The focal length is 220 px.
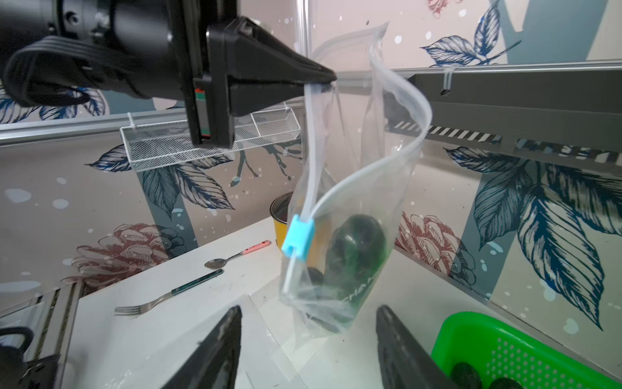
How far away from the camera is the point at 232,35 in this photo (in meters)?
0.117

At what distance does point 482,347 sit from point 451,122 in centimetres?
32.6

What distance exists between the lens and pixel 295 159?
855 mm

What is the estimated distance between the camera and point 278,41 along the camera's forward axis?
0.163m

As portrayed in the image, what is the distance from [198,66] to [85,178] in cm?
60.1

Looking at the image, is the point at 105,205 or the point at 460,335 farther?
the point at 105,205

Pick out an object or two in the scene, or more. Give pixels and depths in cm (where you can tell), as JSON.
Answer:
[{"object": "dark eggplant", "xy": [356, 249]}, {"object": "blue slider", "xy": [298, 237]}, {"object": "spoon", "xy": [222, 262], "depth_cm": 59.4}]

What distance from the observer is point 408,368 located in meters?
0.067

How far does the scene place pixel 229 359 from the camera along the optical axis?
0.267 ft

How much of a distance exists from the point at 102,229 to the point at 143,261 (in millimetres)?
134

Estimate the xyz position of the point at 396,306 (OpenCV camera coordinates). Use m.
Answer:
(0.188, 0.229, 0.470)

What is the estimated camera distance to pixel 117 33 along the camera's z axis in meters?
0.114

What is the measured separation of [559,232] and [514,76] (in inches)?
10.61

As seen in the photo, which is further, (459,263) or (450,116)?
(459,263)

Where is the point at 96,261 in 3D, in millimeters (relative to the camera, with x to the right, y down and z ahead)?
(-554, 168, 567)

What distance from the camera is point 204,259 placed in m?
0.608

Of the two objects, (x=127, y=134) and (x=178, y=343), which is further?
(x=127, y=134)

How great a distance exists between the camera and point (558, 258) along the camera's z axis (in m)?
0.393
